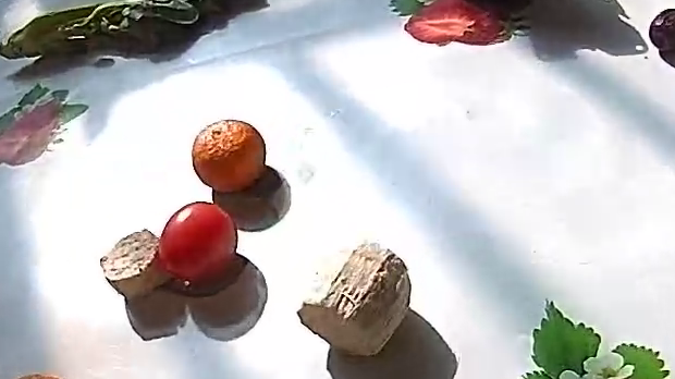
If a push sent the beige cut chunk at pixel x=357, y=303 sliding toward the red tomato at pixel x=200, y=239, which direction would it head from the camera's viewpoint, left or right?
left
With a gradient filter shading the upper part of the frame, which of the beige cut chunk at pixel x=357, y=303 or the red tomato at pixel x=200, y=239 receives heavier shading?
the red tomato
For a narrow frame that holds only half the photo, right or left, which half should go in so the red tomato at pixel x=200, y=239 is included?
left
